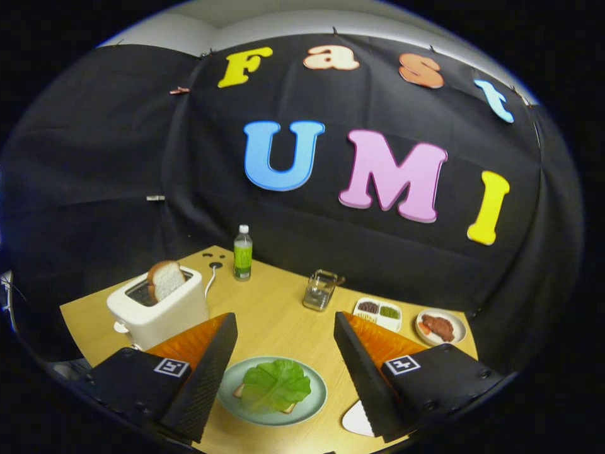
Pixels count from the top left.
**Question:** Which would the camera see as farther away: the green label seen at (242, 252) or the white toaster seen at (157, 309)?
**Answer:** green label

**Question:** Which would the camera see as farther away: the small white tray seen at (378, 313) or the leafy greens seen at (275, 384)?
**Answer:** small white tray

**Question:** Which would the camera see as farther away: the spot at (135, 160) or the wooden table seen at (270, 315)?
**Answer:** spot at (135, 160)

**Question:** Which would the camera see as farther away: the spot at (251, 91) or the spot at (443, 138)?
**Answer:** spot at (251, 91)

